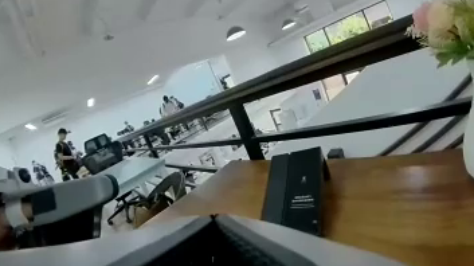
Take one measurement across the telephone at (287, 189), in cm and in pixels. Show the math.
True span ~ 12.6 cm
Edge pixels: (265, 189), (321, 191)
Span in pixels = sqrt((321 - 265)**2 + (191 - 189)**2) = 56 px
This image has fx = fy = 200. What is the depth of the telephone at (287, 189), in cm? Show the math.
Distance from the camera = focal length * true span / span in pixels = 200 * 12.6 / 56 = 45.0 cm
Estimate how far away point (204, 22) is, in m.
5.69
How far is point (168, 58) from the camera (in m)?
5.37
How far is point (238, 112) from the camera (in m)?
0.94
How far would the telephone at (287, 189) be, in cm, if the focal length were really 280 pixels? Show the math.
Distance from the camera = focal length * true span / span in pixels = 280 * 12.6 / 56 = 63.0 cm
